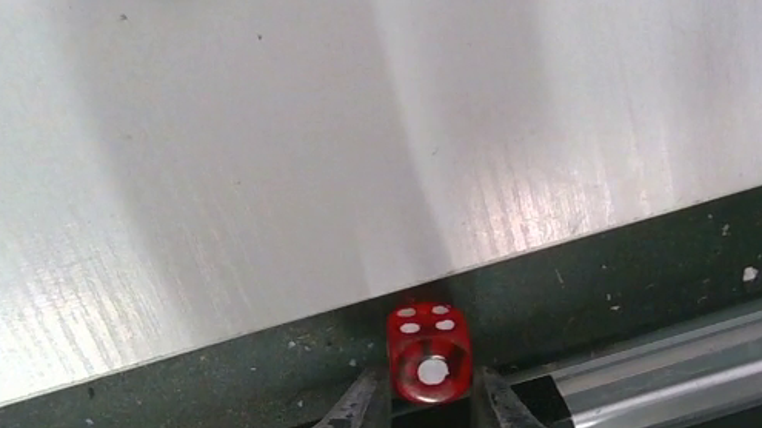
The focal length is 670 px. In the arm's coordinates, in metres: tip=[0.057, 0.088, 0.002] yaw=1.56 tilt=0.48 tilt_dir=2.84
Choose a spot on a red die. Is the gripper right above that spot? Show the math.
Red die: pixel (427, 351)
Going straight down, the gripper lands at: (431, 377)
Error right in the image ≈ -0.001 m
Error up in the image ≈ 0.009 m
Image right, in the arm's axes = (cos(yaw), sin(yaw)) = (cos(1.56), sin(1.56)) = (0.011, 1.000)
Image up, in the arm's axes = (-sin(yaw), cos(yaw)) = (-1.000, 0.011)
Move = error right · image right + error up · image up = -0.001 · (0.011, 1.000) + 0.009 · (-1.000, 0.011) = (-0.009, -0.001) m
Target = tip + move = (0.057, 0.088) + (-0.009, -0.001) = (0.048, 0.087) m
Distance to move = √((-0.009)² + (-0.001)²) = 0.009 m
Lined up (within 0.02 m)? 0.009 < 0.02, so yes
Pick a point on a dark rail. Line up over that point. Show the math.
Dark rail: pixel (735, 264)
Going straight down, the gripper lands at: (431, 377)
Error right in the image ≈ 0.074 m
Error up in the image ≈ 0.021 m
Image right, in the arm's axes = (cos(yaw), sin(yaw)) = (cos(1.56), sin(1.56)) = (0.011, 1.000)
Image up, in the arm's axes = (-sin(yaw), cos(yaw)) = (-1.000, 0.011)
Move = error right · image right + error up · image up = 0.074 · (0.011, 1.000) + 0.021 · (-1.000, 0.011) = (-0.020, 0.074) m
Target = tip + move = (0.057, 0.088) + (-0.020, 0.074) = (0.037, 0.162) m
Distance to move = √((-0.020)² + 0.074²) = 0.077 m
Lined up before the move (within 0.02 m)? 0.077 ≥ 0.02, so no
